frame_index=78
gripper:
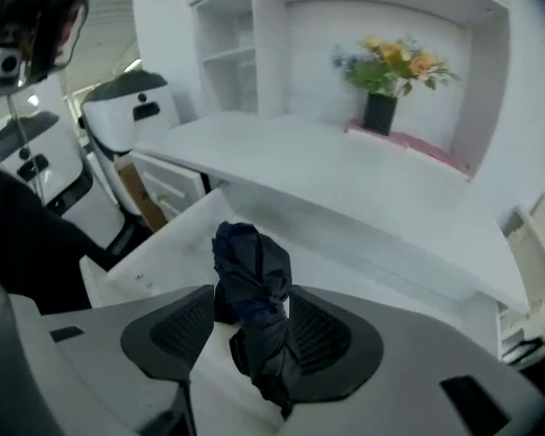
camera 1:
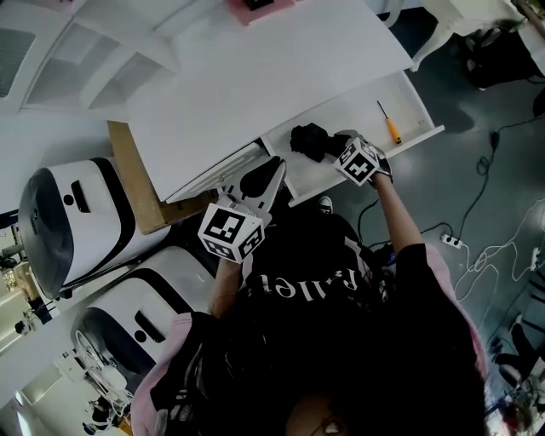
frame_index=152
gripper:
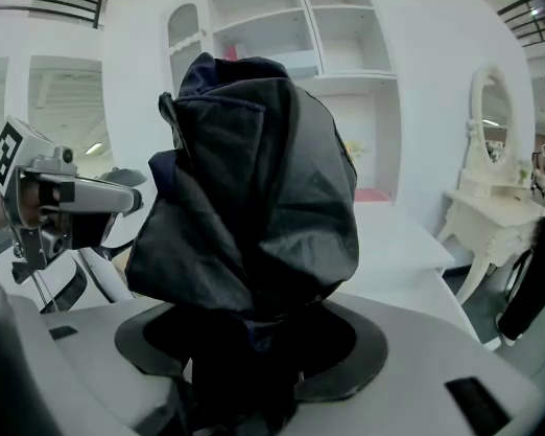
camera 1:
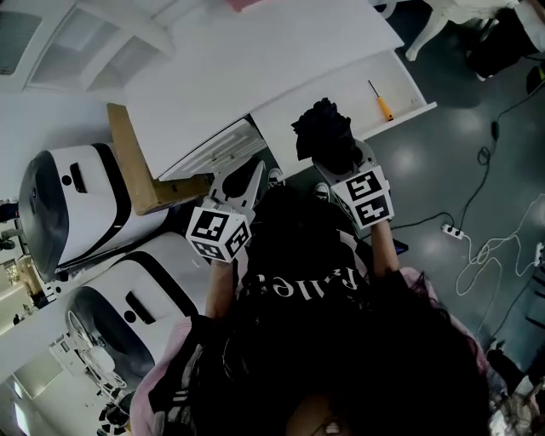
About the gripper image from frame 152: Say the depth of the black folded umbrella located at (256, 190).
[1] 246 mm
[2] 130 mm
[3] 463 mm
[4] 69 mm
4
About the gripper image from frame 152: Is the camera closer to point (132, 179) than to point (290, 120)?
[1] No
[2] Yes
1
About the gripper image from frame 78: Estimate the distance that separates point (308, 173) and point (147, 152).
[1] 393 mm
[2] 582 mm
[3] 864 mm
1
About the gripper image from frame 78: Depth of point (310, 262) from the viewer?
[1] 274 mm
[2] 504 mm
1
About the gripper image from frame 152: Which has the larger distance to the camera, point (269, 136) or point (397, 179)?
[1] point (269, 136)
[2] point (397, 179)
2
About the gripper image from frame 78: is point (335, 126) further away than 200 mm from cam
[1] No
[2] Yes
2
